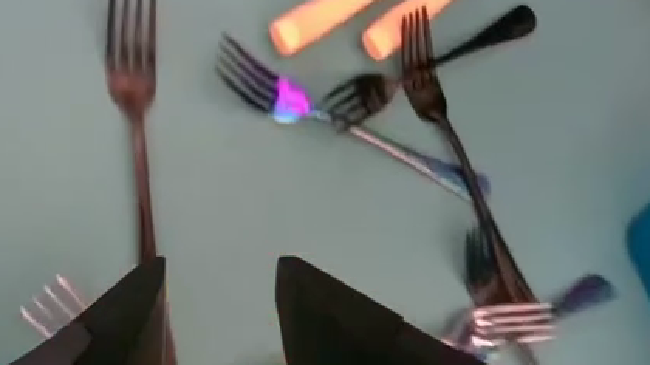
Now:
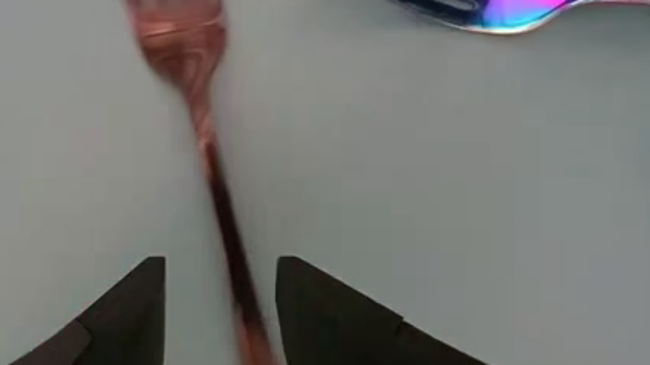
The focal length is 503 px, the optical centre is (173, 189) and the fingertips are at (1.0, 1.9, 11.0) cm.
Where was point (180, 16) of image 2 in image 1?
[134, 81]
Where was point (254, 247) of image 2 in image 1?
[159, 222]
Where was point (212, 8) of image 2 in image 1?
[151, 80]
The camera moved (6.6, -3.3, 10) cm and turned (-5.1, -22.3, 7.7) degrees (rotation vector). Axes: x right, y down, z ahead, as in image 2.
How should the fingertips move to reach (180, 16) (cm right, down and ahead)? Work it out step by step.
Match in image 1: (134, 81)
Lens distortion: small
Corrected for the turn = (134, 81) rotated by (5.1, 22.3, -7.7) degrees = (317, 20)
Parallax in x = 317 − 180 = 137 px
Pixels from centre = 317 − 173 = 144 px
Depth = (focal length × move right − pixels from centre × move ahead) ÷ parallax = (503 × 6.6 − 144 × 10) ÷ 137 = (3319.8 − 1440) ÷ 137 = 1879.8 ÷ 137 = 13.7 cm
Right of the camera = (x − centre x) × depth ÷ focal length = (180 − 173) × 13.7 ÷ 503 = 0.2 cm
Down from the camera = (y − centre y) × depth ÷ focal length = (16 − 189) × 13.7 ÷ 503 = -4.7 cm
Offset = (right, down, depth) − fingertips = (0.2, -4.7, 13.7) − (1.0, 1.9, 11.0) = (-0.8, -6.6, 2.7) cm
Would the fingertips close on that exact spot? no
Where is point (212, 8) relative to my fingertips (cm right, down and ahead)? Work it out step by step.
Match in image 1: (151, 80)
Lens distortion: small
Corrected for the turn = (151, 80) rotated by (5.1, 22.3, -7.7) degrees = (336, 14)
Parallax in x = 336 − 212 = 124 px
Pixels from centre = 336 − 173 = 163 px
Depth = (focal length × move right − pixels from centre × move ahead) ÷ parallax = (503 × 6.6 − 163 × 10) ÷ 124 = (3319.8 − 1630) ÷ 124 = 1689.8 ÷ 124 = 13.6 cm
Right of the camera = (x − centre x) × depth ÷ focal length = (212 − 173) × 13.6 ÷ 503 = 1.1 cm
Down from the camera = (y − centre y) × depth ÷ focal length = (8 − 189) × 13.6 ÷ 503 = -4.9 cm
Offset = (right, down, depth) − fingertips = (1.1, -4.9, 13.6) − (1.0, 1.9, 11.0) = (0.1, -6.8, 2.6) cm
Would the fingertips close on that exact spot? no
